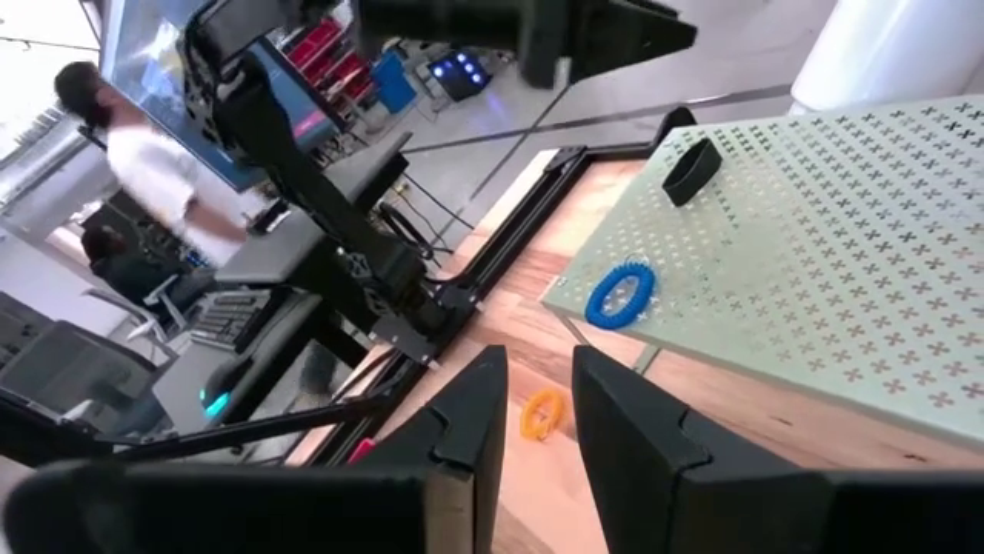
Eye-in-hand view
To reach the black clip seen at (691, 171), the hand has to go right.
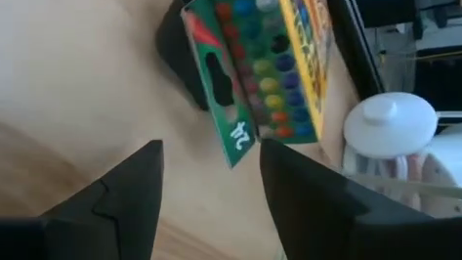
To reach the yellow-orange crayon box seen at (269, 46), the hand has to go right.
